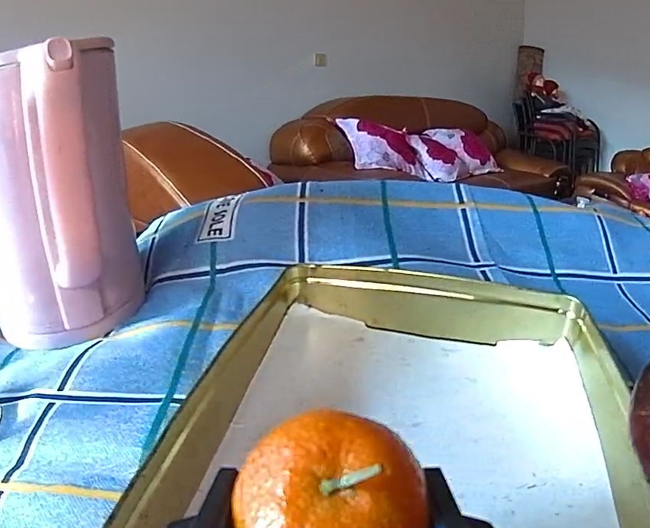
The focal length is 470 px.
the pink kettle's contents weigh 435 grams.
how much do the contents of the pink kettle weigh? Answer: the contents of the pink kettle weigh 435 grams.
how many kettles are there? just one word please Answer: one
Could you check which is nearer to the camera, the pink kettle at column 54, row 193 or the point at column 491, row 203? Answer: The pink kettle at column 54, row 193
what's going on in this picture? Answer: a gripper is holding an orange citrus fruit over a gold-rimmed tray on a blue plaid cloth, with a pink kettle to the left and brown sofas in the background.
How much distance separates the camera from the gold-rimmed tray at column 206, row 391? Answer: Approx. 196 mm
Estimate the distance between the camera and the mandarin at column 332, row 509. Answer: Approx. 79 mm
